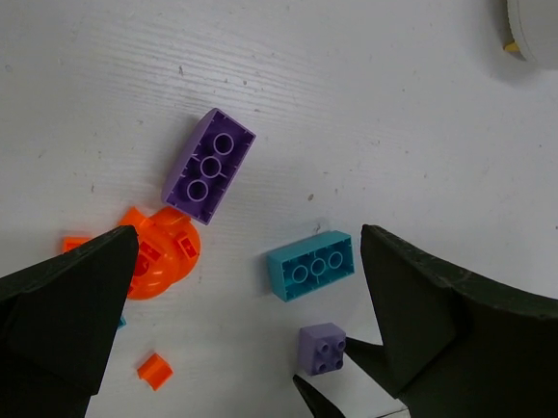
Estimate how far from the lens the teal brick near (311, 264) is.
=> 27.2 centimetres.
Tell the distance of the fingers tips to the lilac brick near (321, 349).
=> 17.8 centimetres.
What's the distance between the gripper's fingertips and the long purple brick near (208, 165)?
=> 9.2 centimetres.
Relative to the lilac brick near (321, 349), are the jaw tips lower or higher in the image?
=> Higher.
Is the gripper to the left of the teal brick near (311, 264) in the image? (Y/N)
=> Y.
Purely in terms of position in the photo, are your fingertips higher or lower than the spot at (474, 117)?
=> Lower.
